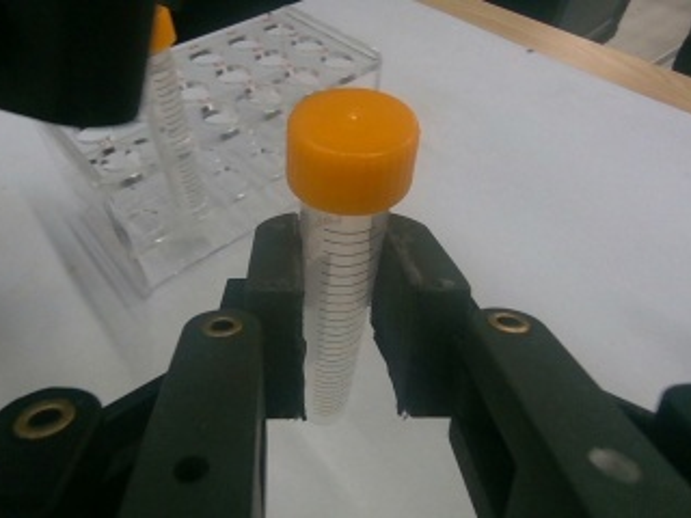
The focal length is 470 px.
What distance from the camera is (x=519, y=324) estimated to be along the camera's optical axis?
0.243ft

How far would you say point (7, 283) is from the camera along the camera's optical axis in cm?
22.1

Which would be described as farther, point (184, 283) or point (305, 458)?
point (184, 283)

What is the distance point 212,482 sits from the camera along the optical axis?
45mm

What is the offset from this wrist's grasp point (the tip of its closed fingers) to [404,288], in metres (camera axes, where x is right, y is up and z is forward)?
(0.011, 0.002, -0.033)

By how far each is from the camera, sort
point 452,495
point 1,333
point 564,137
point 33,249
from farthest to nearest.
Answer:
point 564,137 > point 33,249 > point 1,333 > point 452,495

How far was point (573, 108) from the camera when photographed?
34.8 cm

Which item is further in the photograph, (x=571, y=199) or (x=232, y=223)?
(x=571, y=199)

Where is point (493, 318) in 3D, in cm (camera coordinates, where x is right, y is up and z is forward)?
(2.3, -0.9, 7.5)

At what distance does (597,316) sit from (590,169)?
11.5 centimetres

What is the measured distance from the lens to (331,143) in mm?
67

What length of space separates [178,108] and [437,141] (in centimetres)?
18.6

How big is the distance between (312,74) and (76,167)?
11.9 cm

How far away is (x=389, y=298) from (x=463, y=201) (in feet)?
0.670

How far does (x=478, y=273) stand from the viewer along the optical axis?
0.802 feet

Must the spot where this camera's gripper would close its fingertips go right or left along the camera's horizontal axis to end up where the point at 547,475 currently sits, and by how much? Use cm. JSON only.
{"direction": "right", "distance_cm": 2.3}

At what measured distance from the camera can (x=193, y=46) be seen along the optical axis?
24.4cm

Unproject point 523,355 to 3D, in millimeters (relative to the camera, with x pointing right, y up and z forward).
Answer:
(24, -13, 67)

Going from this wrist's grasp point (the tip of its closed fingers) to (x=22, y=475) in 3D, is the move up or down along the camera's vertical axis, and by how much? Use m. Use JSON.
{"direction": "down", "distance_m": 0.016}

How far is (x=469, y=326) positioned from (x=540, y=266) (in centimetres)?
19.4

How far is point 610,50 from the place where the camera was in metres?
0.452

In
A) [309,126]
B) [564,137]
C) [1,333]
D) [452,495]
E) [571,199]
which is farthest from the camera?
[564,137]

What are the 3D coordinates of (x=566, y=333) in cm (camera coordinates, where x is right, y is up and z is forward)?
(10.1, -3.4, 22.4)

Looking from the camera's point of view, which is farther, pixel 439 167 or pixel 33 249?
pixel 439 167

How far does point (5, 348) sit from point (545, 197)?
294 millimetres

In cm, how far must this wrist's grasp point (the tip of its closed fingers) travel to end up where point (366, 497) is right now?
10.1

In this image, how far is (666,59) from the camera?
1.901 m
